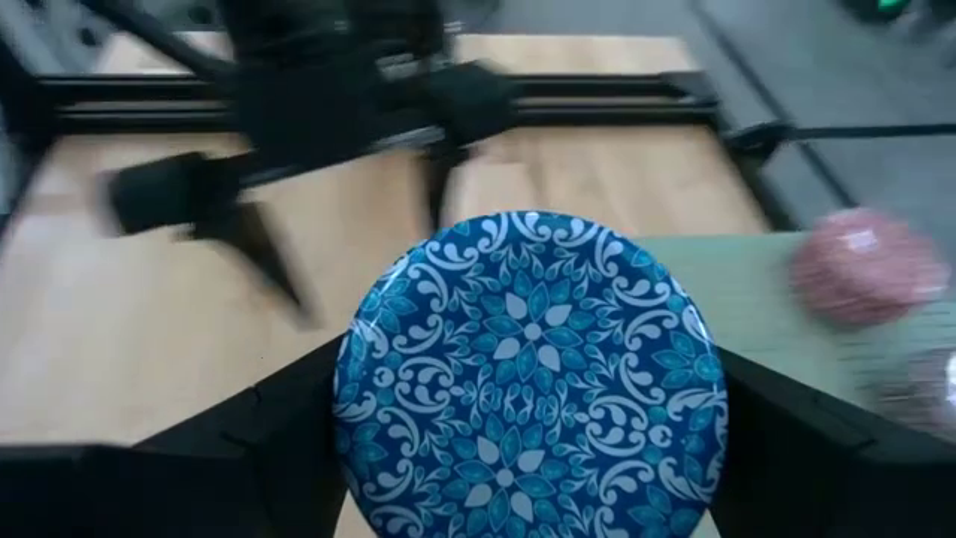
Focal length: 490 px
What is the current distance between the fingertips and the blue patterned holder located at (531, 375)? 3.2 centimeters.
